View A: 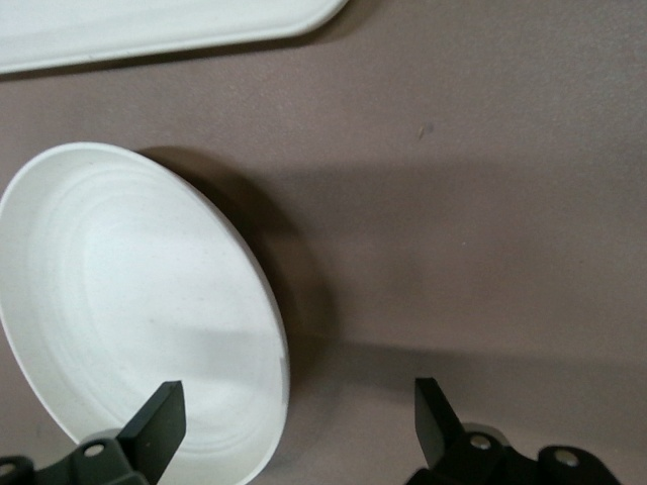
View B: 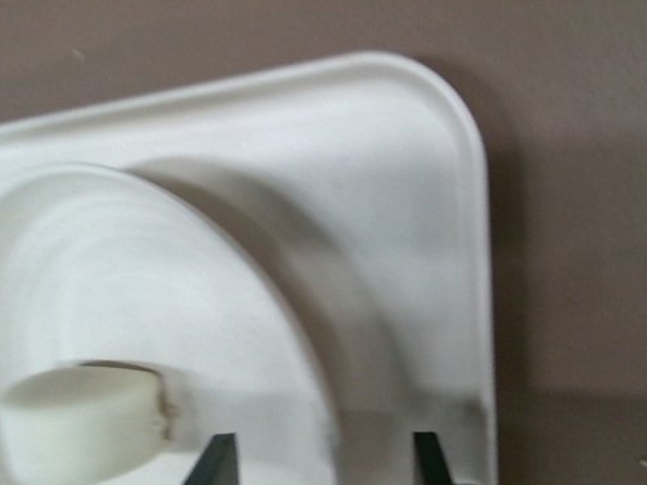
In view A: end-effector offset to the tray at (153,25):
6.4 centimeters to the left, 15.3 centimeters up, 2.2 centimeters forward
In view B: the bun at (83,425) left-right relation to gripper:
left
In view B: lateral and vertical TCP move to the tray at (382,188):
1.8 centimeters to the right, 8.5 centimeters up
